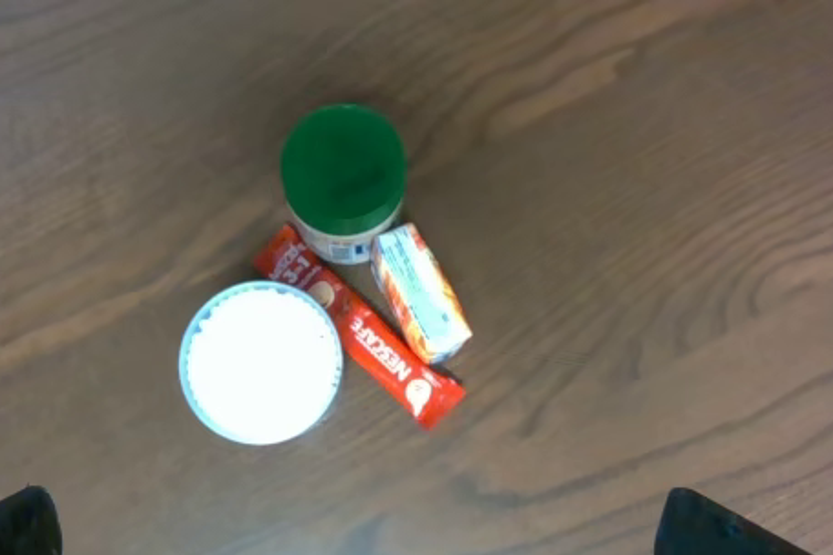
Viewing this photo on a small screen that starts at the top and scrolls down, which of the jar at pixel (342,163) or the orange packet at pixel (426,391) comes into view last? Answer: the orange packet
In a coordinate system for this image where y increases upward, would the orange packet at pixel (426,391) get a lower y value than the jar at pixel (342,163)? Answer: yes
